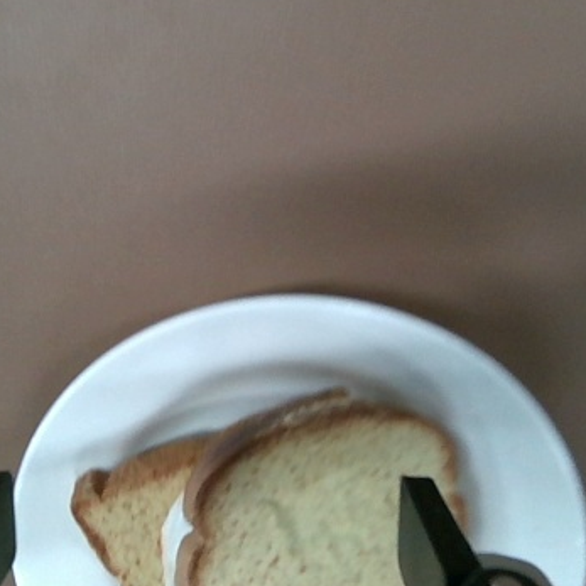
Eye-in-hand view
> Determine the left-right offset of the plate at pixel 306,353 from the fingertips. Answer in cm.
Right by 3 cm
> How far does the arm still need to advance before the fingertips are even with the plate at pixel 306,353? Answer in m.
0.08 m
